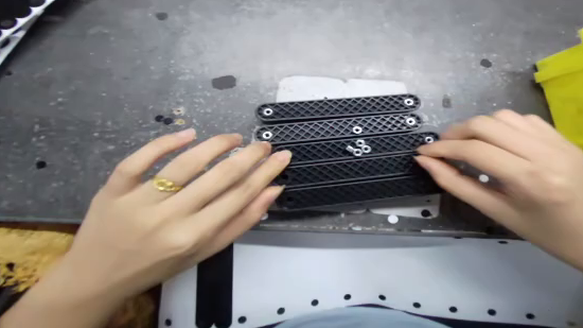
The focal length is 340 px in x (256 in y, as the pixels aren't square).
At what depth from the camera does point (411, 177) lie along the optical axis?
266 millimetres

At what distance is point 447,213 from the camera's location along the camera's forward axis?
30.2 centimetres

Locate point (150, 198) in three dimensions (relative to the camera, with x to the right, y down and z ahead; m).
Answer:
(-0.075, 0.021, 0.208)

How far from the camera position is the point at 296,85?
300 millimetres

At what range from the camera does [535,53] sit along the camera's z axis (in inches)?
11.57

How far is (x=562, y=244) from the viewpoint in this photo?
19.1 centimetres

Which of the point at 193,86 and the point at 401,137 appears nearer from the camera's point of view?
the point at 401,137

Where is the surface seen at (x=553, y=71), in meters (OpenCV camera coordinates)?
(0.234, -0.102, 0.260)

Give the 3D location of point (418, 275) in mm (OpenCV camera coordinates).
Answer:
(127, 137, 375)

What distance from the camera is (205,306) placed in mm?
382

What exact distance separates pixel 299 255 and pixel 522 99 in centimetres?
29.6

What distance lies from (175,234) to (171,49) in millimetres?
211

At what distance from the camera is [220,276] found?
1.242ft

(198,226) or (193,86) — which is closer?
(198,226)

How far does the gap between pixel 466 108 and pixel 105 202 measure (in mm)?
292

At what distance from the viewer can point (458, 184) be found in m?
0.225

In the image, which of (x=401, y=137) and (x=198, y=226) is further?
(x=401, y=137)

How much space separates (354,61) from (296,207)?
0.175 metres

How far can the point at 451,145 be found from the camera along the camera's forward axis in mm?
213

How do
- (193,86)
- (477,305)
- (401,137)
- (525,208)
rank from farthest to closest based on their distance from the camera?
1. (477,305)
2. (193,86)
3. (401,137)
4. (525,208)

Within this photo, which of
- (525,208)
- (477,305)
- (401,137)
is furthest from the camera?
(477,305)

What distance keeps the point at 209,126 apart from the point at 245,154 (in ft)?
0.312

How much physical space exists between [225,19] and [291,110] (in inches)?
5.70
